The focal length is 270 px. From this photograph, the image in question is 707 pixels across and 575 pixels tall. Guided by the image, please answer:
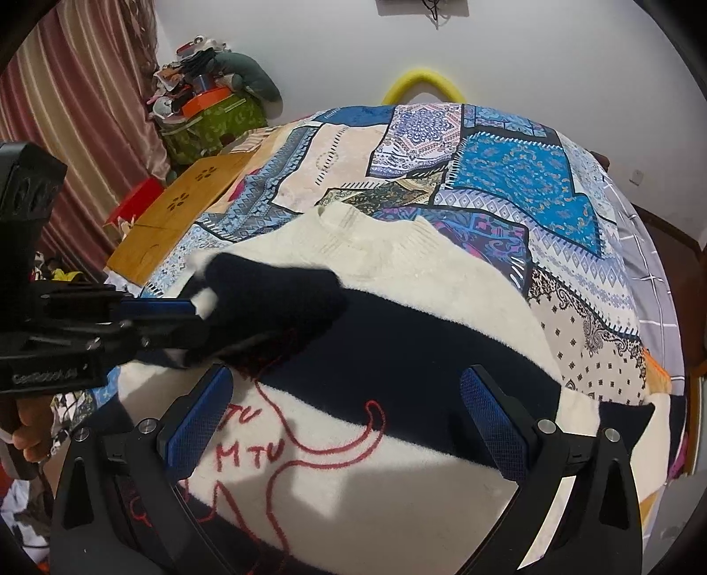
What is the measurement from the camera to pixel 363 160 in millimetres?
505

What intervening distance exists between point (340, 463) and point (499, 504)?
0.360 feet

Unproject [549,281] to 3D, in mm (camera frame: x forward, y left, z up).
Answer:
(215, -201, 12)

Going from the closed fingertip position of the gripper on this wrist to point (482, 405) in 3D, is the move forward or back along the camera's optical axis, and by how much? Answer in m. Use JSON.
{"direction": "back", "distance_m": 0.041}

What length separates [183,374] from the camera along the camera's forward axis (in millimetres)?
207

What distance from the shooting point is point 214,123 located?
3.762 feet

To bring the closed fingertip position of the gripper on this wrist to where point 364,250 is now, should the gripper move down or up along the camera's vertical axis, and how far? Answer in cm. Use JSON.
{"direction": "up", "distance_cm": 7.6}

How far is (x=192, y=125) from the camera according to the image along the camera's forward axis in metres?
1.150

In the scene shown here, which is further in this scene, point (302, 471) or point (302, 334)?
point (302, 334)

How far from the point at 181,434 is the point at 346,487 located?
0.356 ft

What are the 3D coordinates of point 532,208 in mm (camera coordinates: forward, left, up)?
(309, -265, 120)

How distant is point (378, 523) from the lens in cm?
11.1

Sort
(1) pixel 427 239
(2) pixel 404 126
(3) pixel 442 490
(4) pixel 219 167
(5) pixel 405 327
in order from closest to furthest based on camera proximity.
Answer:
(3) pixel 442 490 < (5) pixel 405 327 < (1) pixel 427 239 < (2) pixel 404 126 < (4) pixel 219 167

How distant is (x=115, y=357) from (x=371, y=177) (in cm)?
49.2

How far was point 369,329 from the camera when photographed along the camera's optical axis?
20.6 cm

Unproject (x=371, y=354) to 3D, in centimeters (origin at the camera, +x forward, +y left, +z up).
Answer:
(19.6, -1.9, -4.4)

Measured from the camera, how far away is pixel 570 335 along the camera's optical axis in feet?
0.650

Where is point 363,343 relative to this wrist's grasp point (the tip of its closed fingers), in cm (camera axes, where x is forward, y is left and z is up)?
(7.3, -1.3, 0.0)

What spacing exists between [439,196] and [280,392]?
28.8 centimetres

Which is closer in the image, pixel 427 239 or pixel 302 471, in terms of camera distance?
pixel 302 471

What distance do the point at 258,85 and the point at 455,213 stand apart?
1562 mm

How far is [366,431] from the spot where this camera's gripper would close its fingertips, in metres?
0.064

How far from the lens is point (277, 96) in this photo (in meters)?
1.315

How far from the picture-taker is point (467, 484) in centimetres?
12.5

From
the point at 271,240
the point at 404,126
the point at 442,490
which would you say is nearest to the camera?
the point at 442,490

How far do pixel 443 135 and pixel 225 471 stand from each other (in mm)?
622
